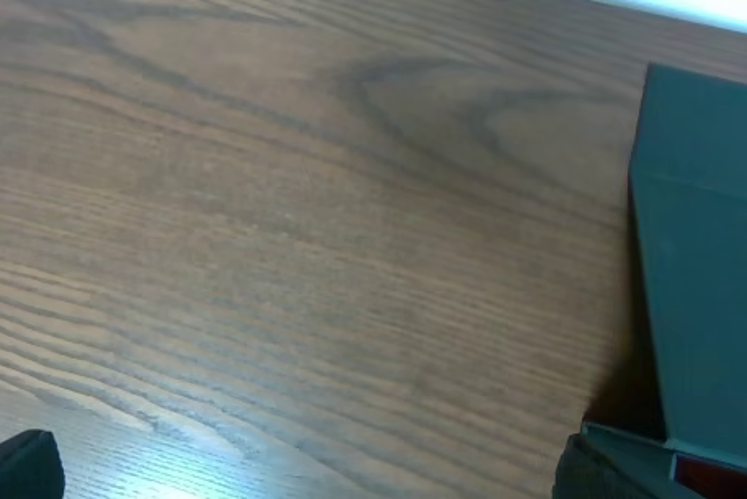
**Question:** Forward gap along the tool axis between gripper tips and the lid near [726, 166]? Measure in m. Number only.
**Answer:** 0.270

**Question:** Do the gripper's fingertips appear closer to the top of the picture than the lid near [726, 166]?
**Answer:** no

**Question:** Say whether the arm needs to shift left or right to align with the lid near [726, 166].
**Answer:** right

